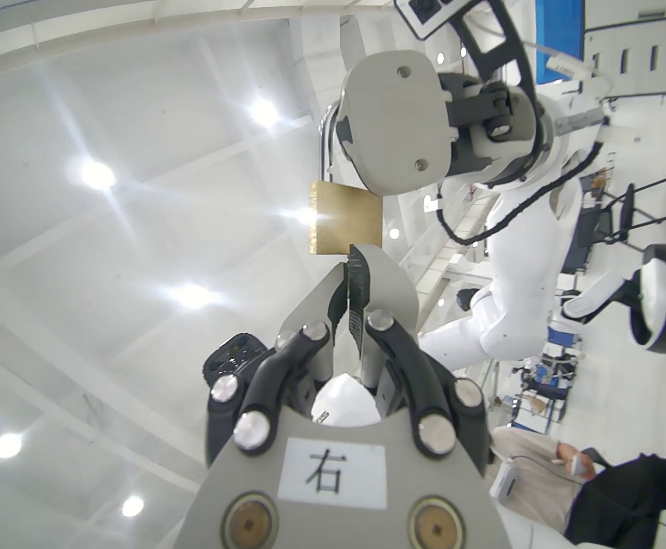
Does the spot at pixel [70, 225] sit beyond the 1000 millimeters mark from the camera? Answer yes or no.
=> Yes.
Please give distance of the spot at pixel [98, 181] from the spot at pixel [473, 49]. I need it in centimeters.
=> 302.1 centimeters.
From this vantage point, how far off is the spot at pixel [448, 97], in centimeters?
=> 11.3 centimeters.
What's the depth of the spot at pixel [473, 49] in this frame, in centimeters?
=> 16.4 centimeters.
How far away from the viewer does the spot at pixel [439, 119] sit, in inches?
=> 4.2 inches.
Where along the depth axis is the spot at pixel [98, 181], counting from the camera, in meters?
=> 2.102 meters.
